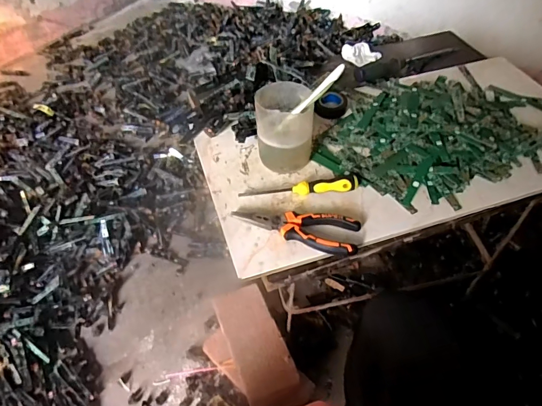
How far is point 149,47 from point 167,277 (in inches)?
35.96

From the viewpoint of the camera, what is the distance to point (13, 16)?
134.5 cm

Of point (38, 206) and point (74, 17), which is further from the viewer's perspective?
point (74, 17)

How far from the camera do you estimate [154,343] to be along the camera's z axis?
854mm

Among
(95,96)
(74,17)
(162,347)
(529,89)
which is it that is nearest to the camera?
(529,89)

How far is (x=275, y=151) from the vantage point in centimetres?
54.2

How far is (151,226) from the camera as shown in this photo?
1.021m

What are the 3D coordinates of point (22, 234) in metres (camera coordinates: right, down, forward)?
(-0.559, 0.070, 0.926)

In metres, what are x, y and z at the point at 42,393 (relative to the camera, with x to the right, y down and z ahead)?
(-0.425, 0.355, 0.767)

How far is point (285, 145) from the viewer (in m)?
0.531

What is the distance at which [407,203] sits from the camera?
535 mm

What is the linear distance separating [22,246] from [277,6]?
117.4cm

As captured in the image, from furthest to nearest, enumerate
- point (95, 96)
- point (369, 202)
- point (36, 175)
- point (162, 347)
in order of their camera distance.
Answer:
point (95, 96)
point (36, 175)
point (162, 347)
point (369, 202)

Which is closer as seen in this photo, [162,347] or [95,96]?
[162,347]

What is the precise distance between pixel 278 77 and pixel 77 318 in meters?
0.643

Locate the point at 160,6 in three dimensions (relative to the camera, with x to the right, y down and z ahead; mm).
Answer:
(-444, -792, 1659)

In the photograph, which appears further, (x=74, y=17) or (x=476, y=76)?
(x=74, y=17)

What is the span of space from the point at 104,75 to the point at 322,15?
77.9 cm

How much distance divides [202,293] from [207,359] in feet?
0.501

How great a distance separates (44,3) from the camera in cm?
140.4

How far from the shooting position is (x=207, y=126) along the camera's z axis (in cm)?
61.8

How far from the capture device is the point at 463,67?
708 millimetres

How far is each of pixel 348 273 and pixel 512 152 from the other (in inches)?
18.59
